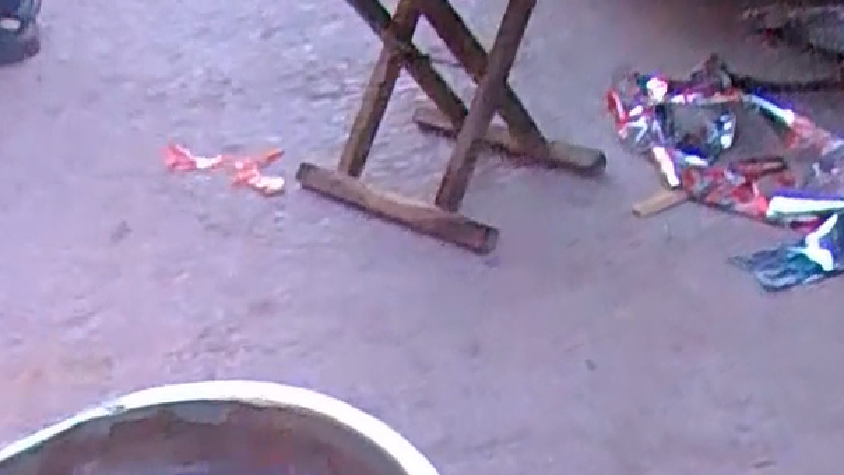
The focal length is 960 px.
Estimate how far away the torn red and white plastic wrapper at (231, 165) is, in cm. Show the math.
Endpoints: (163, 151), (281, 157)
Physical span: about 14.7 cm
Span in pixels = sqrt((281 - 163)^2 + (157 - 151)^2) = 118 px
Distance = focal length * physical span / span in pixels = 960 * 14.7 / 118 = 119.6 cm
